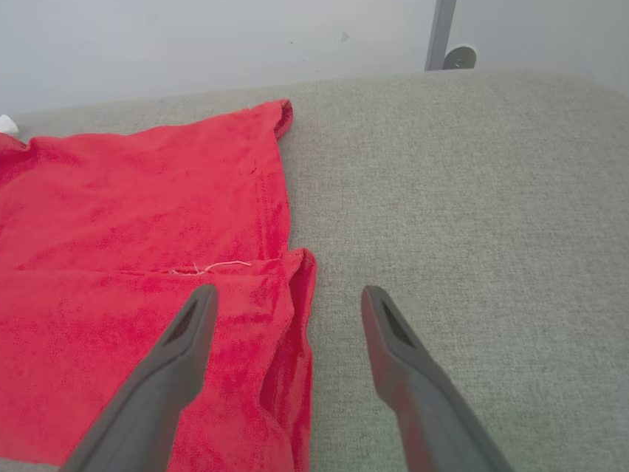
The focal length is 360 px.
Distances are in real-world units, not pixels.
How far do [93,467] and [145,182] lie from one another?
22.2 cm

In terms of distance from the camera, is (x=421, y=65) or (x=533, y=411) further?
(x=421, y=65)

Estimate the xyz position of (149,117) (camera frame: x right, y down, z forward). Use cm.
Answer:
(-14.2, -10.2, 30.2)

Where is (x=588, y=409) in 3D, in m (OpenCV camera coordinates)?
(0.116, 0.074, 0.161)

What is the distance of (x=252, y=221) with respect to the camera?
216 millimetres

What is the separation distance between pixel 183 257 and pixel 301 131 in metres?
0.132

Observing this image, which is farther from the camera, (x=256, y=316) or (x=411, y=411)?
(x=256, y=316)

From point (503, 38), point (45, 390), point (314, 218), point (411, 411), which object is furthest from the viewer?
point (503, 38)

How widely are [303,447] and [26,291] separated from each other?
0.151m

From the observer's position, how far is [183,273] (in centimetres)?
19.2

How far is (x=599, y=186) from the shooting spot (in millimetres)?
231

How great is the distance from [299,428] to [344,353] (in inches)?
1.55

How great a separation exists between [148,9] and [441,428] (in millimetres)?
499

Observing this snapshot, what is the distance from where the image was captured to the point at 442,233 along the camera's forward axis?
8.41 inches

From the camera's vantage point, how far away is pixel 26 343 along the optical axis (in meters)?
0.160

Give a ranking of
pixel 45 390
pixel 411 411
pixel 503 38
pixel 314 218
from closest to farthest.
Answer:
pixel 411 411 < pixel 45 390 < pixel 314 218 < pixel 503 38

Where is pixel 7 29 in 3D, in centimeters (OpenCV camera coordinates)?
(-37.4, -25.4, 39.9)

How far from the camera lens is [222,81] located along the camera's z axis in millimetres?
485

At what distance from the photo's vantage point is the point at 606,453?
15.2cm

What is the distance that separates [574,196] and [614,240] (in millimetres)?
33

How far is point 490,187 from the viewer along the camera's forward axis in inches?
9.18

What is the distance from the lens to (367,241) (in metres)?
0.212

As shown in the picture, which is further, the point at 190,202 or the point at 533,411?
the point at 190,202
